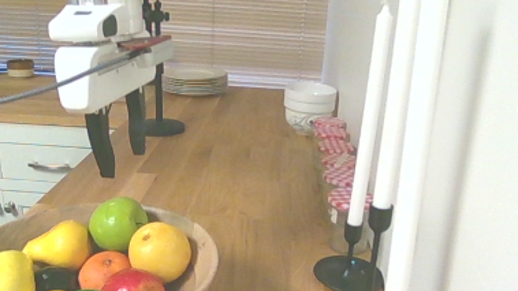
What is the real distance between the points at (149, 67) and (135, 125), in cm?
8.2
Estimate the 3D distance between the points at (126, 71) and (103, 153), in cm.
10.8
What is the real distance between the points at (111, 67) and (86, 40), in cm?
6.1
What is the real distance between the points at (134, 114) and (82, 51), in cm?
16.8
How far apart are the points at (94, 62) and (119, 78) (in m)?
0.060
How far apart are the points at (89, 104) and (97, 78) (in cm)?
3.4
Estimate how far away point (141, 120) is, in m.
0.739
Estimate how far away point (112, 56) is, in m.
0.643
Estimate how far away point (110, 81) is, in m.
0.635
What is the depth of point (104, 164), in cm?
66.7
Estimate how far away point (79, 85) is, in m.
0.583
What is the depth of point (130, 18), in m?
0.628
